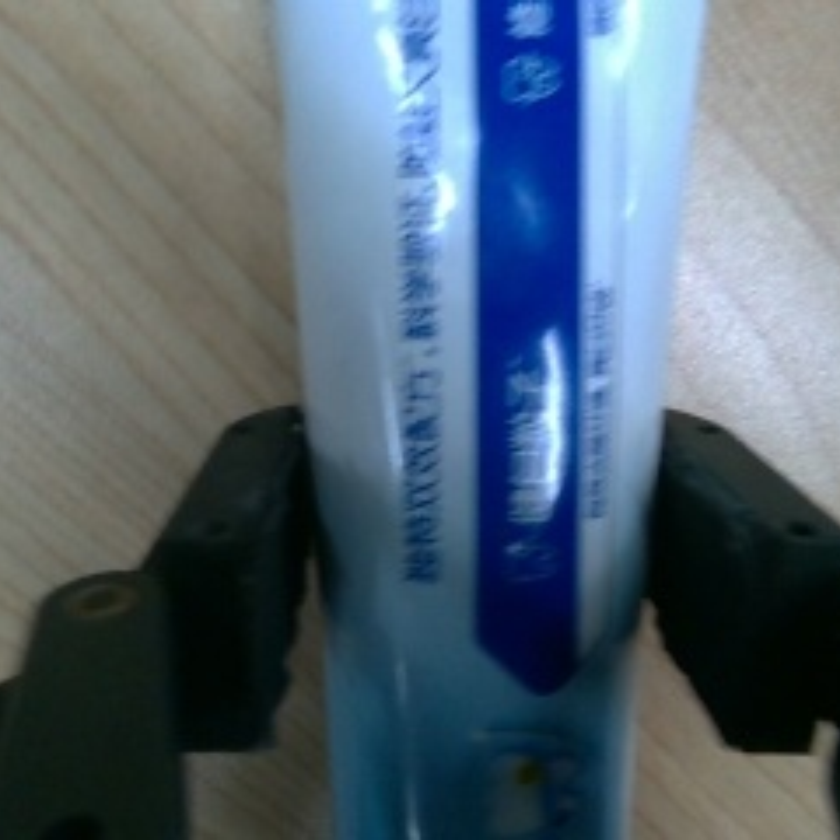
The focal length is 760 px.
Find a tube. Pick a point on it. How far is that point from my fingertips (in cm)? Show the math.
Where the fingertips would meet: pixel (461, 463), depth ≈ 11.2 cm
Tube: pixel (484, 316), depth ≈ 6.5 cm
Forward = object depth − fingertip depth = 6.5 − 11.2 = -4.7 cm
Right of the fingertips ≈ -0.2 cm
Down from the fingertips ≈ -1.5 cm
Total distance = √(forward² + right² + down²) = √((-4.7)² + (-0.2)² + (-1.5)²) = 4.9 cm
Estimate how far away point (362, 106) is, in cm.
6.3
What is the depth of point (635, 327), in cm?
6.8
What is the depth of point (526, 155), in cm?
6.2
